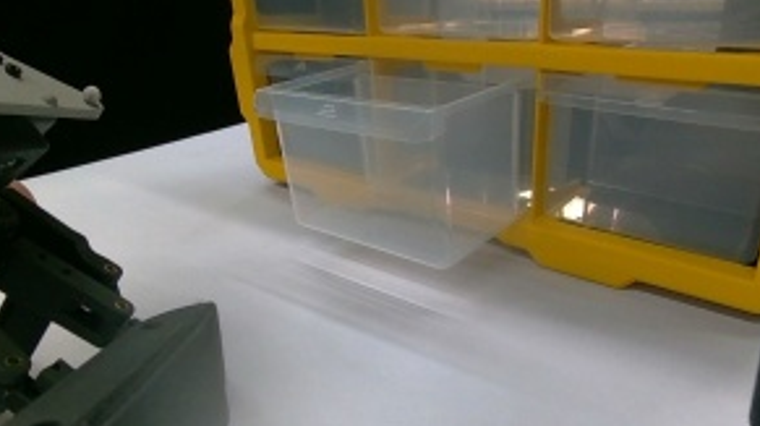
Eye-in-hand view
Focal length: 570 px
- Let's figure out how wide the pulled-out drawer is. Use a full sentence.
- The real-world width of the pulled-out drawer is close to 5.2 inches.
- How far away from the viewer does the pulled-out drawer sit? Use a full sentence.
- The pulled-out drawer is at a depth of 10.3 inches.
